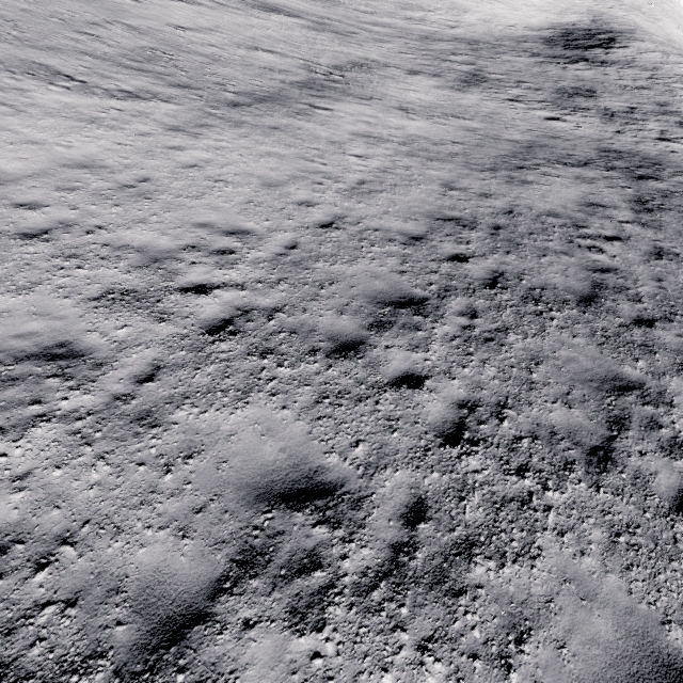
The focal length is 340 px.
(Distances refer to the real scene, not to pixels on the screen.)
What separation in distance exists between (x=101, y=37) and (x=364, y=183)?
12.6 metres

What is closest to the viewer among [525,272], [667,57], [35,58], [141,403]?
[141,403]

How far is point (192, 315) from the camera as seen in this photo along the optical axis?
5863 mm

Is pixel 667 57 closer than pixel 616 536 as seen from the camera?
No

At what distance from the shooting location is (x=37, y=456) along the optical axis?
4047mm

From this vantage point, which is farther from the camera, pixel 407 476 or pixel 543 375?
pixel 543 375

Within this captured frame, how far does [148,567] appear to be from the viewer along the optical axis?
137 inches

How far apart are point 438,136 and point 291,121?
604 cm

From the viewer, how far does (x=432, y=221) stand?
9.27 metres

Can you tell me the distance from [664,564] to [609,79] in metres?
37.4

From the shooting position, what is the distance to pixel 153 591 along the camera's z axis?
335 cm

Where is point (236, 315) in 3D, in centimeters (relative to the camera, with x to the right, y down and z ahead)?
(-185, -46, 601)

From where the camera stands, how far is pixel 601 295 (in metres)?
7.89

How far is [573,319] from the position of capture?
7.14 metres

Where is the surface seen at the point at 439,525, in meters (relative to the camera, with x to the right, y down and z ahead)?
(1.17, 2.21, 4.10)

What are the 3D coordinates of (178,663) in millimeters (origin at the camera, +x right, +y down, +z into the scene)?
(-1451, 2869, 3045)

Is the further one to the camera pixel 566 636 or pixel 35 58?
pixel 35 58

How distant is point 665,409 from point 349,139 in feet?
39.0

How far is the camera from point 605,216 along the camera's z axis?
1088 cm

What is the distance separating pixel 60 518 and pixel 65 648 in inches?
47.0

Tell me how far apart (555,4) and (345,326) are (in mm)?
76212

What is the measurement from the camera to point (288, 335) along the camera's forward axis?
585 centimetres

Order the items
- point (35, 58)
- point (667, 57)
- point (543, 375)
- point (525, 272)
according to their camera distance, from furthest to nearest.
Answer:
point (667, 57), point (35, 58), point (525, 272), point (543, 375)
